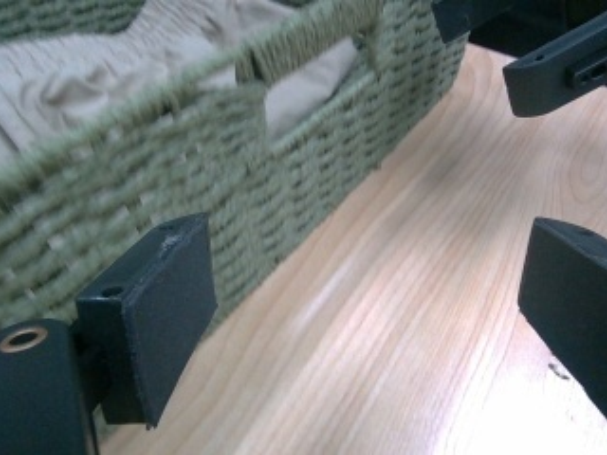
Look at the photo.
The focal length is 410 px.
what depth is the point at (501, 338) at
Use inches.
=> 8 in.
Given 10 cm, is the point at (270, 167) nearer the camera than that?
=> No.
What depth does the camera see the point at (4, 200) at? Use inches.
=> 4 in.
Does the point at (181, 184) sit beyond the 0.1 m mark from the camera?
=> Yes.
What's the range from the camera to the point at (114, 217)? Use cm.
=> 13 cm.
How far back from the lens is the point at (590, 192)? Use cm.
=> 26 cm.
